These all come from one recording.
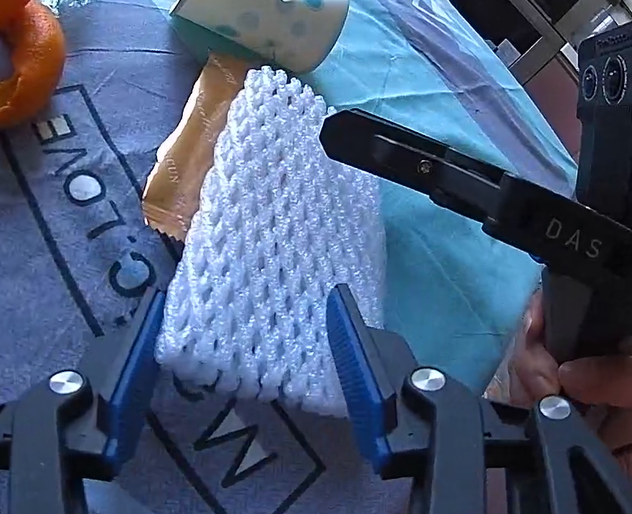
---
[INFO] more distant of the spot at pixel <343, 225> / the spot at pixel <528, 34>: spot at pixel <528, 34>
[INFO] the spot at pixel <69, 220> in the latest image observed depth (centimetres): 11.8
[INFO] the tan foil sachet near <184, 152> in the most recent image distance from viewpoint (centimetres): 13.7
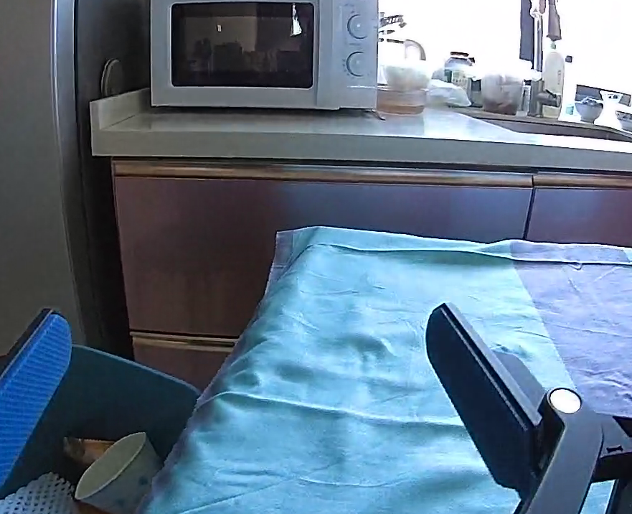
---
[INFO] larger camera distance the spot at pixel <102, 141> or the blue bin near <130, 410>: spot at pixel <102, 141>
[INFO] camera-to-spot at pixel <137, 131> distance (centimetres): 60.3
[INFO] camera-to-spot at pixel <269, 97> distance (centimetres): 79.1
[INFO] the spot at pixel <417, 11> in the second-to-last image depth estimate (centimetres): 43.2
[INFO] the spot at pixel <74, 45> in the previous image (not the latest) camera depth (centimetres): 14.4
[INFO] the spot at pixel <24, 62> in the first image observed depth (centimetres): 10.4
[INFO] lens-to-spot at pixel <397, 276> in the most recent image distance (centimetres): 40.9
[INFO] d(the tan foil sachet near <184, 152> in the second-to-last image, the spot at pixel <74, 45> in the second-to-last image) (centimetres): 7.4
